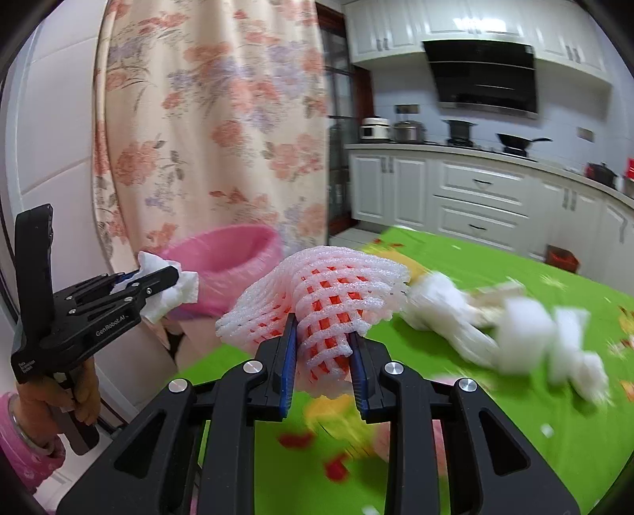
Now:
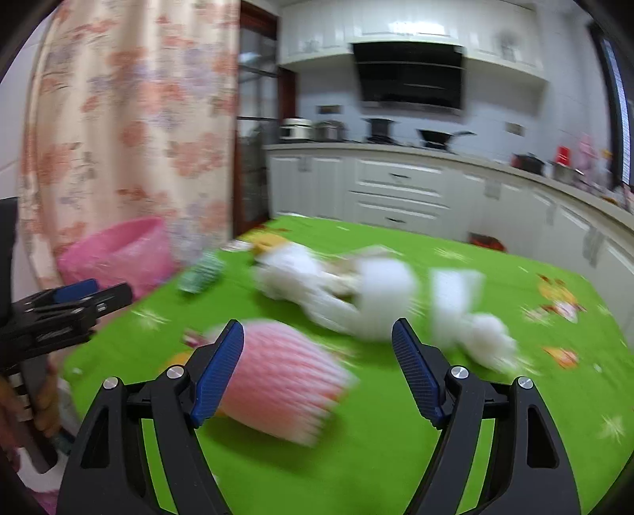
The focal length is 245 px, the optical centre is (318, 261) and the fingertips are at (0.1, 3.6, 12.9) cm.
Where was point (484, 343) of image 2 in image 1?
[588, 377]
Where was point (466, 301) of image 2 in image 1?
[579, 339]
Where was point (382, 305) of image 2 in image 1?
[527, 344]
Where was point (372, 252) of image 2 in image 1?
[508, 287]
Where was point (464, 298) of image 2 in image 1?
[577, 337]
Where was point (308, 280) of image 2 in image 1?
[460, 316]
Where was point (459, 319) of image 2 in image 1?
[573, 355]
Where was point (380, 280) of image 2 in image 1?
[526, 321]
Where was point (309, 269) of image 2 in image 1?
[459, 303]
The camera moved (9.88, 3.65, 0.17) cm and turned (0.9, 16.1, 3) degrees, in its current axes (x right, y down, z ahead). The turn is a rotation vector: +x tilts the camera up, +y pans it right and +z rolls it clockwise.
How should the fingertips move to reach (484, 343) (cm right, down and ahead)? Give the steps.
In image 1: (588, 377)
Lens distortion: too large to triangulate
Estimated depth: about 18.4 cm
Right of the camera: about 15.8 cm
Down from the camera: about 7.7 cm
Offset = (right, down, depth) - fingertips = (15.8, 7.7, 18.4) - (0.1, 3.6, 12.9) = (15.7, 4.1, 5.5) cm
Would closing now pinch that exact spot? no
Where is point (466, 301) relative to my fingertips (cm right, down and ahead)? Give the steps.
In image 1: (579, 339)
Lens distortion: too large to triangulate
Estimated depth: about 20.9 cm
Right of the camera: about 14.7 cm
Down from the camera: about 3.9 cm
Offset = (right, down, depth) - fingertips = (14.7, 3.9, 20.9) - (0.1, 3.6, 12.9) = (14.6, 0.3, 8.0) cm
Would closing now pinch that exact spot? no
